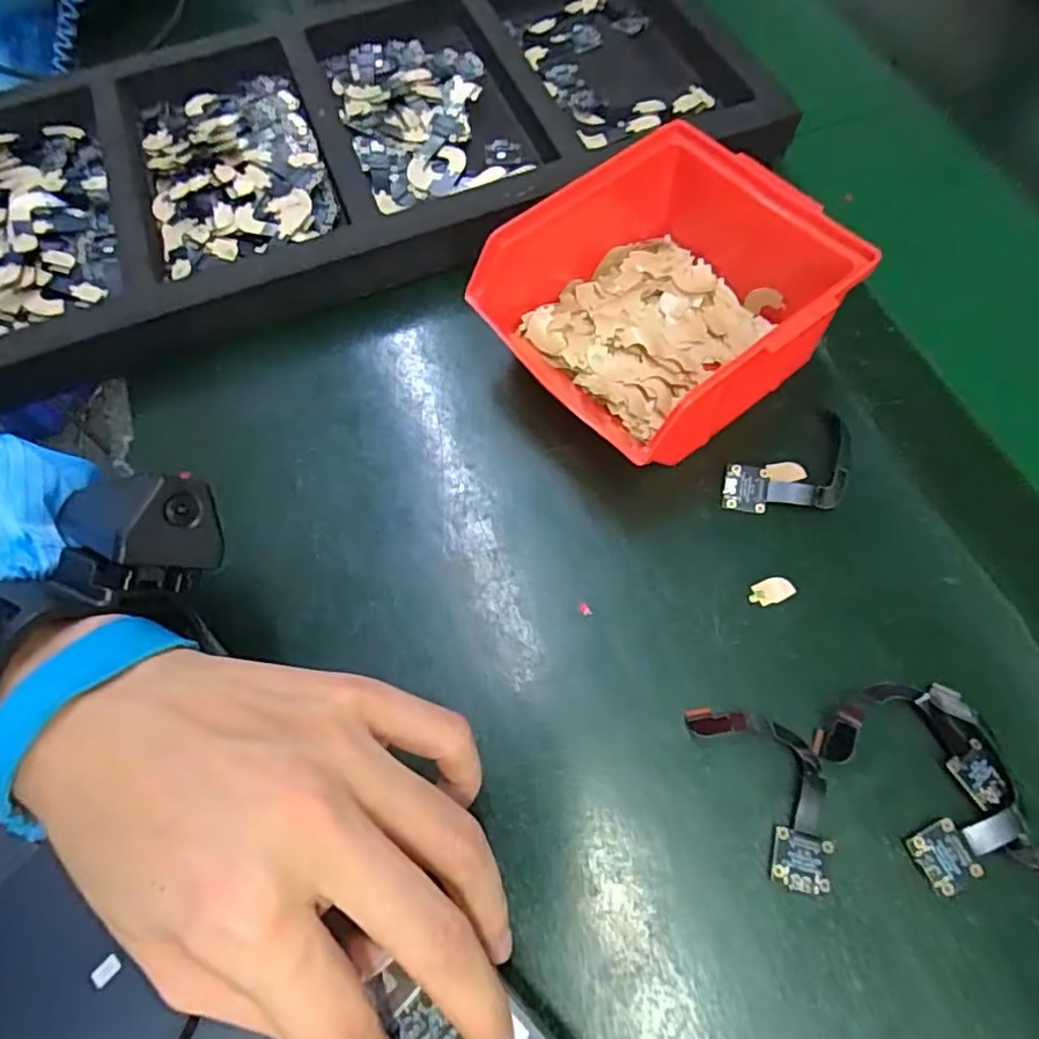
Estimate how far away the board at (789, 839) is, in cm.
23.6
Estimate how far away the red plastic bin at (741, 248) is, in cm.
29.5
